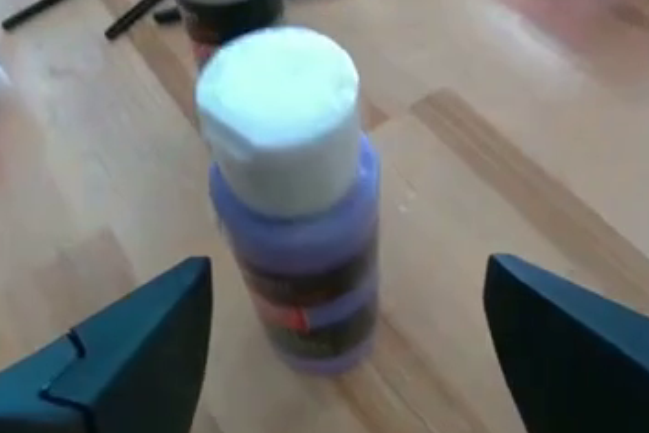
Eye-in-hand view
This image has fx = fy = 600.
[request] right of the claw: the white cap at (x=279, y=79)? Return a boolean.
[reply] false
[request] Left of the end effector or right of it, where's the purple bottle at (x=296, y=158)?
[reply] Left, judging by the image.
